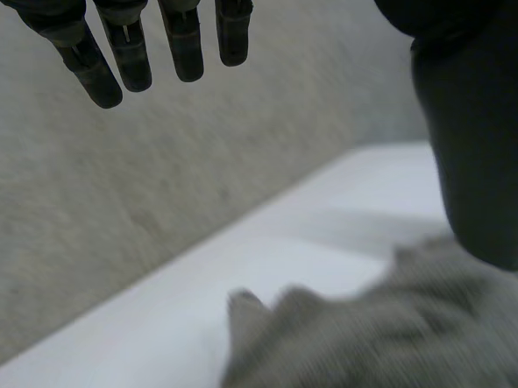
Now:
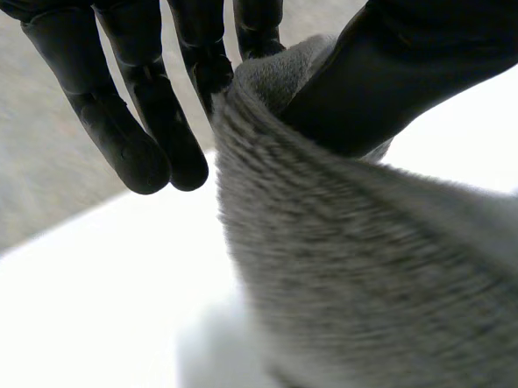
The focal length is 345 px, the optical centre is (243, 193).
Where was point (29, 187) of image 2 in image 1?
out of view
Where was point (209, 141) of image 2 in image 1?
[110, 298]
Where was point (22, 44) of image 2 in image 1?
out of view
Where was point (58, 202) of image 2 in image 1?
out of view
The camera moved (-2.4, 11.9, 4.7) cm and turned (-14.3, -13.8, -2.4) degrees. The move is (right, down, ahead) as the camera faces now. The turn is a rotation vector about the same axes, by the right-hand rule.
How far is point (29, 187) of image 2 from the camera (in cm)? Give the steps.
Same point in image 1: out of view, so can't triangulate
Estimated depth ~ 58.7 cm
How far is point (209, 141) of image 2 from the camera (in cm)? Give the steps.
Same point in image 1: (110, 298)
Lens distortion: small
Corrected for the turn = (110, 298) rotated by (14.3, 13.8, 2.4) degrees = (200, 202)
Disparity in y = 202 - 141 = 61 px
Pixels from centre = 202 - 193 = 9 px
Depth = (focal length * move down - pixels from centre * move ahead) / disparity = (345 * 11.9 - 9 * 4.7) / 61 = (4105.5 - 42.3) / 61 = 4063.2 / 61 = 66.6 cm
